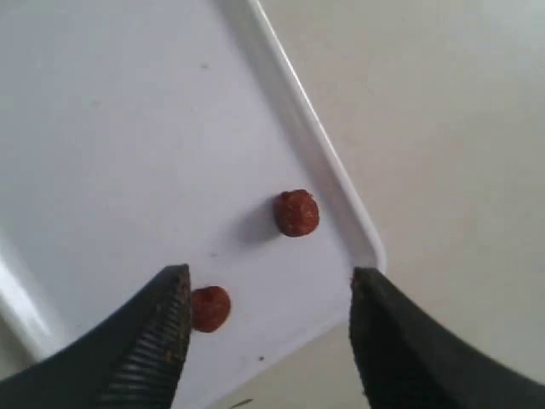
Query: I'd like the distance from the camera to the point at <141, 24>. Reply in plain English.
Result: The depth is 22.2cm.
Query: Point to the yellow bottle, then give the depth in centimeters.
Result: I can't answer that: there isn't a yellow bottle in the photo.
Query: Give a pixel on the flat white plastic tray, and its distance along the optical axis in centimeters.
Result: <129, 128>, 22.6cm
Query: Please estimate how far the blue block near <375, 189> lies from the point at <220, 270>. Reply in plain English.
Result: I can't tell, because I don't see any blue block.
